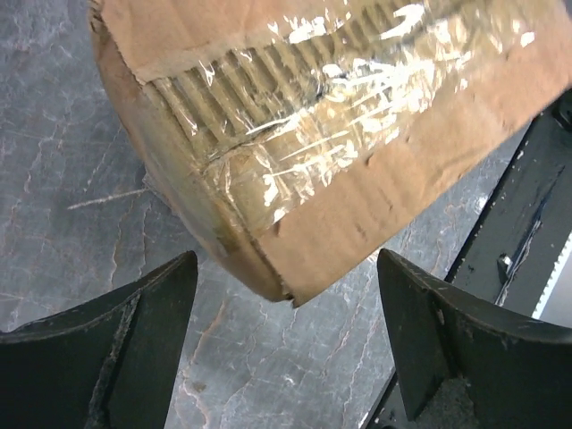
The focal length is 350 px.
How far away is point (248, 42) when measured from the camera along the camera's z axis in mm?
99

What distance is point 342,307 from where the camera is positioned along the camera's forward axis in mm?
342

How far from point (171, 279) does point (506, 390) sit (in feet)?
0.317

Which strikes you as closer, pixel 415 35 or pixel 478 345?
pixel 478 345

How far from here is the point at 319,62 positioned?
0.344 feet

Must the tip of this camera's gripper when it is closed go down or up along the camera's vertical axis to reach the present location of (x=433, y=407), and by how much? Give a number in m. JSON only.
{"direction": "down", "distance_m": 0.032}

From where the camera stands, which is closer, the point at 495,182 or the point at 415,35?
the point at 415,35

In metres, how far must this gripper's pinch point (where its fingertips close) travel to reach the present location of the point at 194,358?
0.202

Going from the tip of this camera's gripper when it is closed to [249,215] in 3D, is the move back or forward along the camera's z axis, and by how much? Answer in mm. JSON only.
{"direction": "back", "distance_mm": 53}

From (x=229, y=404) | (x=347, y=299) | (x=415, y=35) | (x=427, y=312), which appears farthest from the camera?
(x=347, y=299)

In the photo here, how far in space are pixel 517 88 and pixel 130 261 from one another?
285 millimetres

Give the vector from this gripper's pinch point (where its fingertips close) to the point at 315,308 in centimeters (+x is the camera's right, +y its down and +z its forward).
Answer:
(2.4, 7.0, 18.5)

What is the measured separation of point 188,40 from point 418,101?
73 mm

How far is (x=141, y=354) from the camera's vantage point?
94 millimetres

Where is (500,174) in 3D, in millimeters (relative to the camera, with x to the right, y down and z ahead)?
(244, -48, 404)

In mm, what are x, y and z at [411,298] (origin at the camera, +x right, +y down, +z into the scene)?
(37, 26, 109)

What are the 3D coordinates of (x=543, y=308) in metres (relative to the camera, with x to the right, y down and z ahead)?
(0.299, 0.110, 0.410)

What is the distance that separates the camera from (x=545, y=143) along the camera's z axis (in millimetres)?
423

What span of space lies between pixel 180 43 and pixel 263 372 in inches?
11.52

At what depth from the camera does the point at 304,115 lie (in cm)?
10.1

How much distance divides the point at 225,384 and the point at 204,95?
0.283 meters

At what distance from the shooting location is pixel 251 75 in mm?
98

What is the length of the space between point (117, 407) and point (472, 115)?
0.136m

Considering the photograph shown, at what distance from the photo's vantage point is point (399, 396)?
1.160 feet

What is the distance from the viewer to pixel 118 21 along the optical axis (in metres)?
0.096

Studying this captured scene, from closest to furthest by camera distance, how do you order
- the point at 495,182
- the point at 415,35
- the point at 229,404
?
the point at 415,35
the point at 229,404
the point at 495,182
